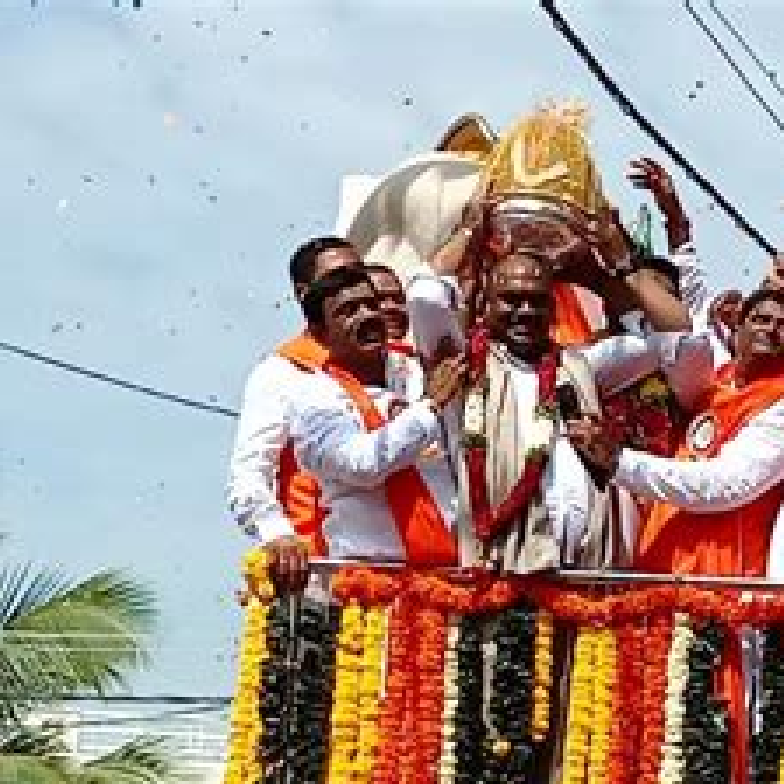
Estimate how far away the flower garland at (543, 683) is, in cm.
687.5
